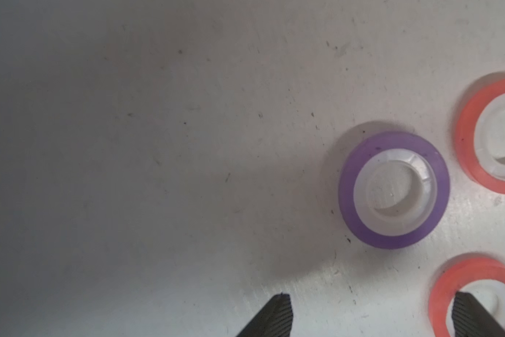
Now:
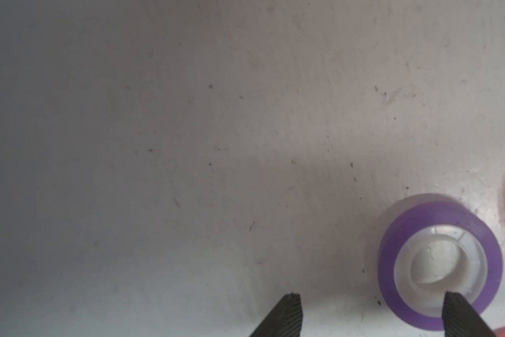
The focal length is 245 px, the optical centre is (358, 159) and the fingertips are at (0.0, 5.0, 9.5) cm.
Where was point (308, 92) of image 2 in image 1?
[267, 51]
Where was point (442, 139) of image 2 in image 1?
[390, 85]
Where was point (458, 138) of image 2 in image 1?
[404, 83]
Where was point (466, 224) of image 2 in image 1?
[416, 147]
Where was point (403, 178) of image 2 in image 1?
[359, 123]
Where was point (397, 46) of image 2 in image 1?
[342, 4]
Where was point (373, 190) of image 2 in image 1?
[334, 136]
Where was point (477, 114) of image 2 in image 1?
[418, 60]
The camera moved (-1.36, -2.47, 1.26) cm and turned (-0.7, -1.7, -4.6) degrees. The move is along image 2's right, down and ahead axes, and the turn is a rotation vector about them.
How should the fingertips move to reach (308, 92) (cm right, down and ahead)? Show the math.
Same point in image 1: (267, 51)
Lens distortion: small
Corrected for the turn = (267, 51) rotated by (0.7, 1.7, 4.6) degrees = (284, 42)
Parallax in y = 42 − 92 = -50 px
Pixels from centre = 42 − 159 = -117 px
Depth = (focal length × move down − pixels from centre × move ahead) / parallax = (245 × (-2.47) − (-117) × 1.26) / (-50) = (-605.15 − (-147.42)) / (-50) = -457.73 / (-50) = 9.2 cm
Right of the camera = (x − centre x) × depth / focal length = (308 − 358) × 9.2 / 245 = -1.9 cm
Down from the camera = (y − centre y) × depth / focal length = (92 − 159) × 9.2 / 245 = -2.5 cm
Offset = (right, down, depth) − fingertips = (-1.9, -2.5, 9.2) − (0.0, 5.0, 9.5) = (-1.9, -7.5, -0.3) cm
If I closed now, would that point be between the fingertips? no
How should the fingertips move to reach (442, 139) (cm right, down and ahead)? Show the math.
Same point in image 1: (390, 85)
Lens distortion: small, but non-square pixels can throw off triangulation
Depth ≈ 10.2 cm
Right of the camera = (x − centre x) × depth / focal length = (442 − 358) × 10.2 / 245 = 3.5 cm
Down from the camera = (y − centre y) × depth / focal length = (139 − 159) × 10.2 / 245 = -0.8 cm
Offset = (right, down, depth) − fingertips = (3.5, -0.8, 10.2) − (0.0, 5.0, 9.5) = (3.5, -5.8, 0.7) cm
If I closed now, would that point be between the fingertips? no
